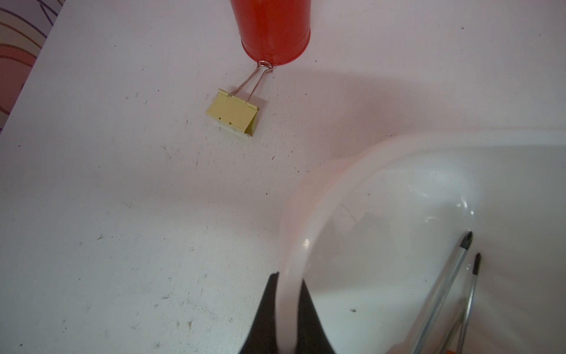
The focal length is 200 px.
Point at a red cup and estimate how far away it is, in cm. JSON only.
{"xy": [274, 22], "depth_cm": 20.6}
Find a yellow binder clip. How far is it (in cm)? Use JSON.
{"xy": [233, 112], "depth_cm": 21.3}
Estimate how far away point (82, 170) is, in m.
0.235
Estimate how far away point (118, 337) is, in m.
0.191
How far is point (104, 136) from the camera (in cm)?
24.4
